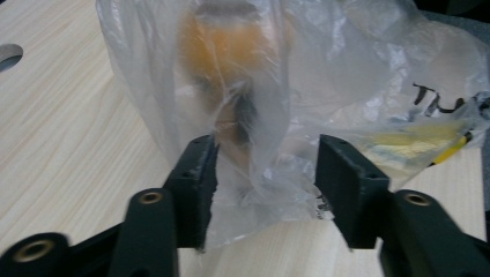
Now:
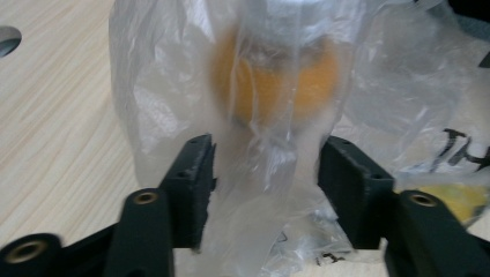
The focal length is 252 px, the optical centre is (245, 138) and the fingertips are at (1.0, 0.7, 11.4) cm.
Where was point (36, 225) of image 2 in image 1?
[34, 216]
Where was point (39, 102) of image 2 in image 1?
[38, 107]
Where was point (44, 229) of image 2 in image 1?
[42, 219]
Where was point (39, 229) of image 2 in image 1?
[37, 219]
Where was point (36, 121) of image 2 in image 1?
[35, 124]
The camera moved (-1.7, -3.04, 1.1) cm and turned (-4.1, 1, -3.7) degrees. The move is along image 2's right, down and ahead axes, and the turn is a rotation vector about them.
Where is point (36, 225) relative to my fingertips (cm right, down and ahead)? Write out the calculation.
In image 1: (34, 216)
Lens distortion: small
With the camera's turn undone = (34, 216) rotated by (4.1, -1, 3.7) degrees = (26, 184)
Disparity in y = 184 - 225 = -41 px
Pixels from centre = 184 - 138 = 46 px
Depth = (focal length * move down - pixels from centre * move ahead) / disparity = (252 * (-3.04) - 46 * 1.1) / (-41) = (-766.08 - 50.6) / (-41) = -816.68 / (-41) = 19.9 cm
Right of the camera ~ -16.7 cm
Down from the camera ~ 7.0 cm
From the fingertips = (right, down, depth) - fingertips = (-16.7, 7.0, 19.9) - (1.0, 0.7, 11.4) = (-17.7, 6.3, 8.5) cm
Would the fingertips close on that exact spot? no
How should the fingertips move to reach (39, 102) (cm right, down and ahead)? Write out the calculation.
In image 1: (38, 107)
Lens distortion: small
With the camera's turn undone = (38, 107) rotated by (4.1, -1, 3.7) degrees = (31, 74)
Disparity in y = 74 - 102 = -28 px
Pixels from centre = 74 - 138 = -64 px
Depth = (focal length * move down - pixels from centre * move ahead) / disparity = (252 * (-3.04) - (-64) * 1.1) / (-28) = (-766.08 - (-70.4)) / (-28) = -695.68 / (-28) = 24.8 cm
Right of the camera ~ -20.5 cm
Down from the camera ~ -3.7 cm
From the fingertips = (right, down, depth) - fingertips = (-20.5, -3.7, 24.8) - (1.0, 0.7, 11.4) = (-21.5, -4.4, 13.4) cm
Would the fingertips close on that exact spot? no
